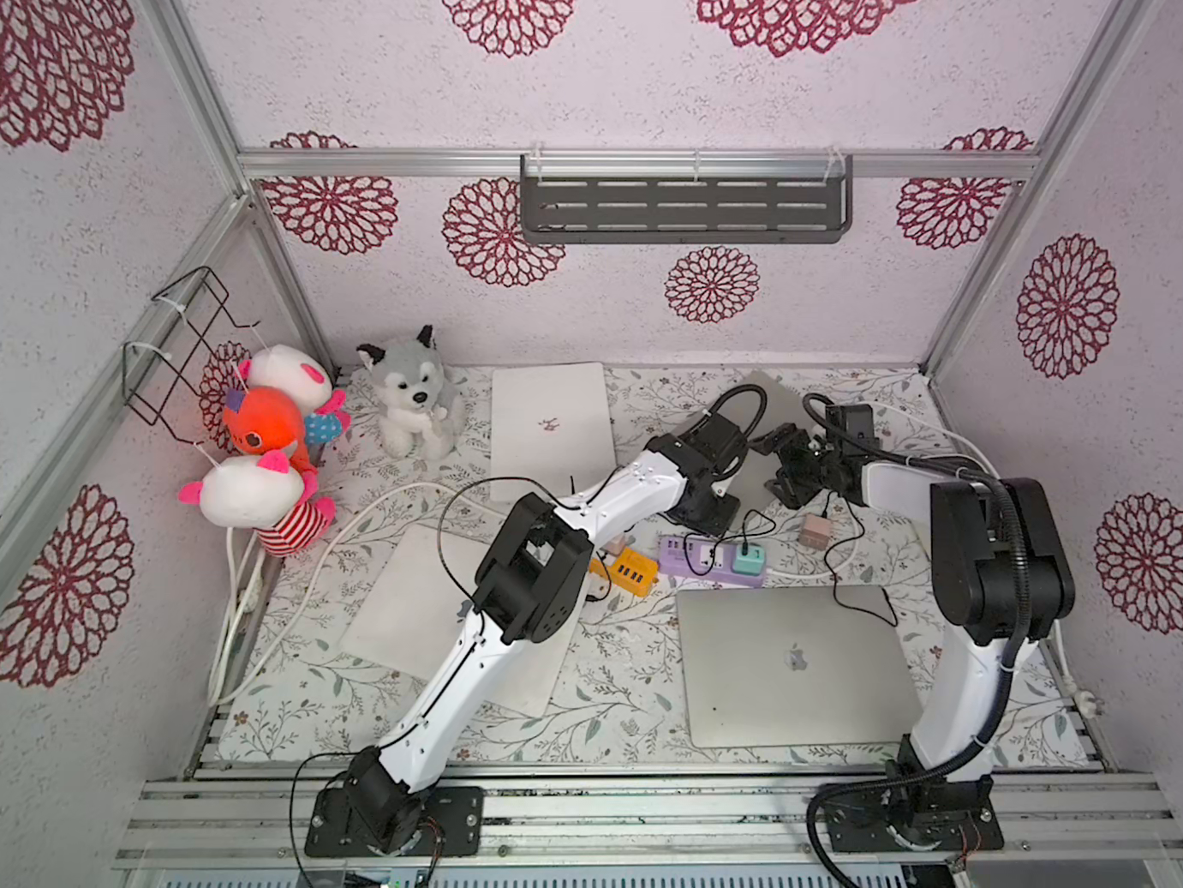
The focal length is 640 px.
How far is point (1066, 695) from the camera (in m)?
0.870
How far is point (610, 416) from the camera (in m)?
1.158
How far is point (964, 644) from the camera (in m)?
0.570
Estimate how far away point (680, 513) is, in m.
0.891
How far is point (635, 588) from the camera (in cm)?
93.0
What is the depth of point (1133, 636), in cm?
81.5
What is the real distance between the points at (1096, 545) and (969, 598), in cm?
50.4
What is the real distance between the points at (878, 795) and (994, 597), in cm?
37.2
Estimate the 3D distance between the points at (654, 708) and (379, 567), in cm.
45.4
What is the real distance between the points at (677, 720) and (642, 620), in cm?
14.2
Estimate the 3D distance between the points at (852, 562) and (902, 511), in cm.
31.5
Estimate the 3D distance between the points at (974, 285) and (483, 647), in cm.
101.0
